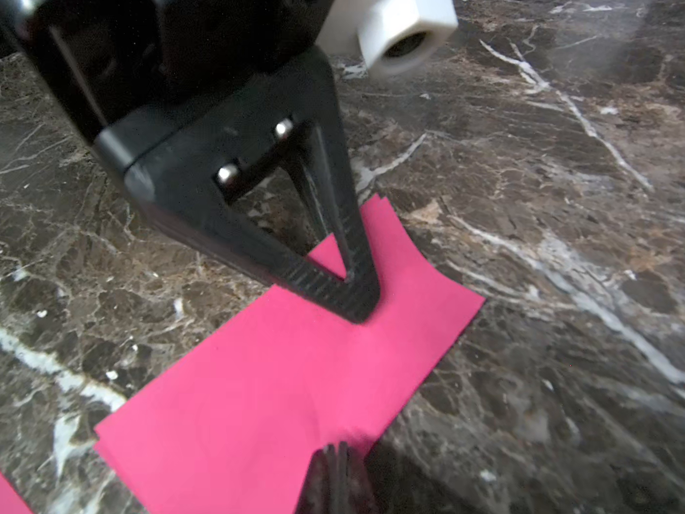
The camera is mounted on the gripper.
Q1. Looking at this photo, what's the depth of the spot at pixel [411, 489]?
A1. 9.4 centimeters

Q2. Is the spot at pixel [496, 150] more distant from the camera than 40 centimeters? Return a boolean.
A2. false

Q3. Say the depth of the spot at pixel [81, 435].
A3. 11.1 centimeters

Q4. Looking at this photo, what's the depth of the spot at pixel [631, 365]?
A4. 11.0 centimeters

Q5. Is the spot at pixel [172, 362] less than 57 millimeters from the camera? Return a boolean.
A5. false

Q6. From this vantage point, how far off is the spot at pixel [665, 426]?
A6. 9.9 centimeters

